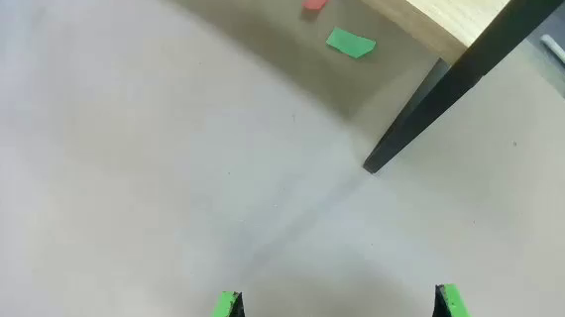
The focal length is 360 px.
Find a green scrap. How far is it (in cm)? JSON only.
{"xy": [351, 41], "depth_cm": 28.1}
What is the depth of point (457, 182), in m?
0.275
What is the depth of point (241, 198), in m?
0.255
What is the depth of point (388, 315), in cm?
25.3
